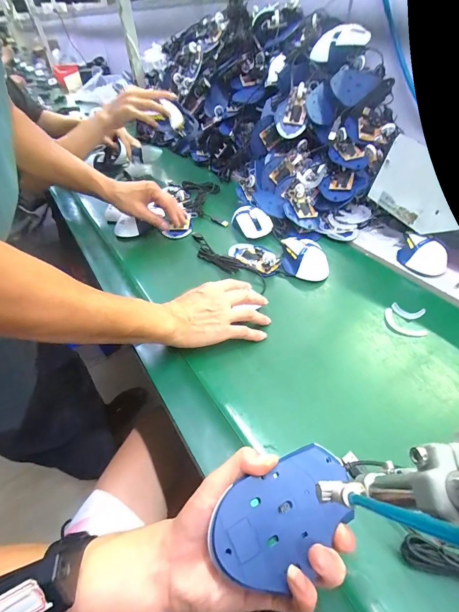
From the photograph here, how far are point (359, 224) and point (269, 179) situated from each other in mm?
243

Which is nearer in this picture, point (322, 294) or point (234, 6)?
point (322, 294)

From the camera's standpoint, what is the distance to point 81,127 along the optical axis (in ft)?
2.664

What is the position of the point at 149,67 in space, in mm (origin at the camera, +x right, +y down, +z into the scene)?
(-357, -1063, 1359)

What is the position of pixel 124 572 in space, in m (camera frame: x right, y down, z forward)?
(-0.083, 0.210, 0.240)

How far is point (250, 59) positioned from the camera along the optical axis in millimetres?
936

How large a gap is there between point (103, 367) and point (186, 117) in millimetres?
1063

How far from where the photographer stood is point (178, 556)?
0.235 meters

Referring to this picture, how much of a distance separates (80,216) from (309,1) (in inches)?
34.88

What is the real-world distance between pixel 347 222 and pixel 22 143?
67.0cm

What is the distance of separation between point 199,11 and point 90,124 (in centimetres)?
134.3

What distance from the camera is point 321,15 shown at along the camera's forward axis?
0.851 meters

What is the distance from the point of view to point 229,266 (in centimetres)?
58.8

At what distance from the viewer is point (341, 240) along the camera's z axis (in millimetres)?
641

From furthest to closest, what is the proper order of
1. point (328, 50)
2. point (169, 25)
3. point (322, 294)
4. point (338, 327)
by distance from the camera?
point (169, 25), point (328, 50), point (322, 294), point (338, 327)

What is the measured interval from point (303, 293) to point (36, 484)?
1156mm

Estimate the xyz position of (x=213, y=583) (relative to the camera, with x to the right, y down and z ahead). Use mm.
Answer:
(-12, 205, 225)

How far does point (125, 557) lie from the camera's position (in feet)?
0.807

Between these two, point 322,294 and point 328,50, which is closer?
point 322,294

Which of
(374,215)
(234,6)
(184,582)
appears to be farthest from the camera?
(234,6)

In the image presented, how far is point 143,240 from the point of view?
2.256 feet

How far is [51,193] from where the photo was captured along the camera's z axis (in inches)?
35.24
